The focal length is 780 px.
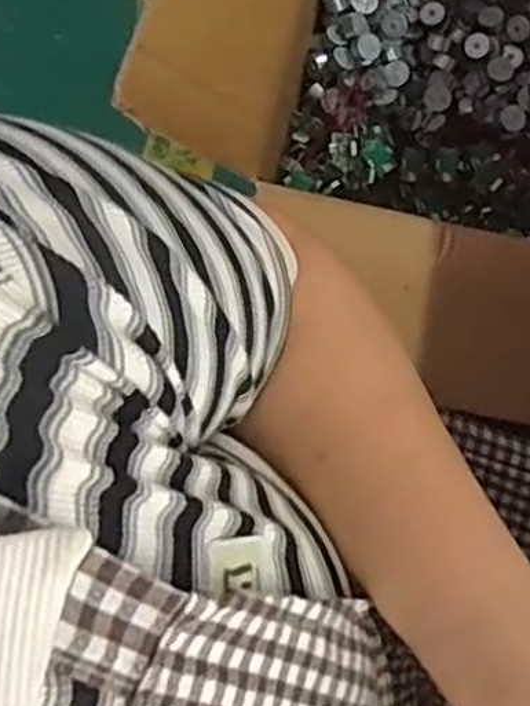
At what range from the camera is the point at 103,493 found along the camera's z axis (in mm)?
207

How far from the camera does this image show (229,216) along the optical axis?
1.013ft

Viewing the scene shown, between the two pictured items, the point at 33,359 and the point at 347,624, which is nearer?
the point at 33,359

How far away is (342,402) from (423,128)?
41.8cm

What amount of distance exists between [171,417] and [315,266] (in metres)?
0.148

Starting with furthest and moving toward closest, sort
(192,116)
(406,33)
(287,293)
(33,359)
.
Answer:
(406,33) > (192,116) > (287,293) > (33,359)

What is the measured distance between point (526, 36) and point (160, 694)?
60.9 centimetres

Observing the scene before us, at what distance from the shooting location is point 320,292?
35.2cm

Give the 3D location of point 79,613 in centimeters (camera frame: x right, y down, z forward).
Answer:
(-4.0, 5.6, 20.1)

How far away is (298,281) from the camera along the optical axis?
0.351m

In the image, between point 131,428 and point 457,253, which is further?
point 457,253

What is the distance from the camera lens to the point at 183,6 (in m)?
0.476

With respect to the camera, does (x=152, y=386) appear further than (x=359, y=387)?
No

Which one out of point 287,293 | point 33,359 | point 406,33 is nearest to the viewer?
point 33,359

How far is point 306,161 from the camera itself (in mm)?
664

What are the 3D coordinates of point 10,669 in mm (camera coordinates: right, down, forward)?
(-47, 58, 176)

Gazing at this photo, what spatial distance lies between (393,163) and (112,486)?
511 mm

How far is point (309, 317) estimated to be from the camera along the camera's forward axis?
13.43 inches

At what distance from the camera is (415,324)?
52.7cm

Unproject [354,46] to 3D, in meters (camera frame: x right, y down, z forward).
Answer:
(0.076, -0.266, 0.644)

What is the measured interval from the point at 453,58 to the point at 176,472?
54.4cm

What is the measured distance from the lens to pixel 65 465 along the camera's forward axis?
0.197 metres

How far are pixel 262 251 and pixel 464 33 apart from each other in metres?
0.448
